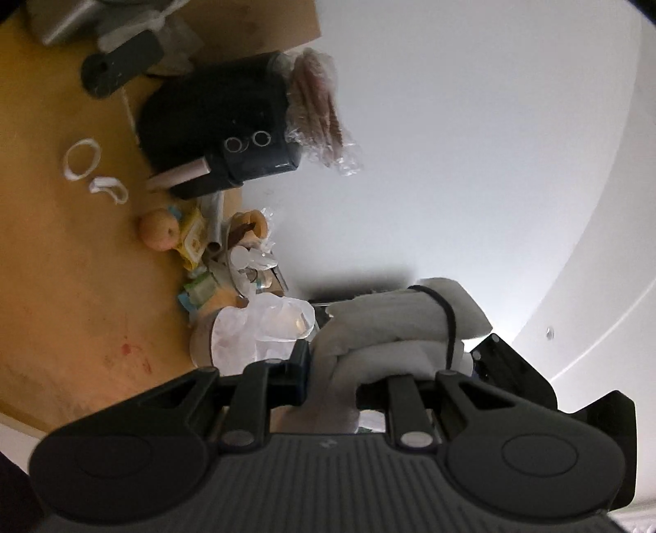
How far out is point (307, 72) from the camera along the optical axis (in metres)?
0.43

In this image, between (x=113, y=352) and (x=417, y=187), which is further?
(x=417, y=187)

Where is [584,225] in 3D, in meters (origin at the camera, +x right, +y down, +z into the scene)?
(1.249, -0.229, 1.066)

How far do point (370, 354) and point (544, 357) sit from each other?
2097 millimetres

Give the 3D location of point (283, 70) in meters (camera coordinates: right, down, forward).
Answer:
(-0.075, -0.359, 0.451)

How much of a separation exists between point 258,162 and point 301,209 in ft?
2.09

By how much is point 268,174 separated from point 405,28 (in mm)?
572

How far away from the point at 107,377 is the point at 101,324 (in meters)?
0.08

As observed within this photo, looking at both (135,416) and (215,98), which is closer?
(135,416)

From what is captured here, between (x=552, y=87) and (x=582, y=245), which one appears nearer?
(x=552, y=87)

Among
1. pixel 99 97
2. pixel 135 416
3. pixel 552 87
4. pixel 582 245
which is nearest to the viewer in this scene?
pixel 135 416

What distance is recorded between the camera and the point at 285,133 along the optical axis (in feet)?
1.52

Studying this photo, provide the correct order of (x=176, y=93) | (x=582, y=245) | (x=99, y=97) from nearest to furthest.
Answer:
(x=99, y=97), (x=176, y=93), (x=582, y=245)

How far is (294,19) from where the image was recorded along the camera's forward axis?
525mm

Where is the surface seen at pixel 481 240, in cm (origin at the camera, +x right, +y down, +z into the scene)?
(69.0, -14.7, 122.6)

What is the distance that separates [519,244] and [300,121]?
1232 millimetres

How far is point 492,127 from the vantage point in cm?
81.4

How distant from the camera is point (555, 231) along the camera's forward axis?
1.13 meters

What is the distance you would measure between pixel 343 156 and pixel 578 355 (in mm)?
1630

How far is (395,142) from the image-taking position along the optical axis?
0.91 m

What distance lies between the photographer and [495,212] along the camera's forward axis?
1095 mm

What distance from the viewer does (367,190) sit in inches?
42.38

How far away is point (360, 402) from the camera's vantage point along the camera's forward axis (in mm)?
95
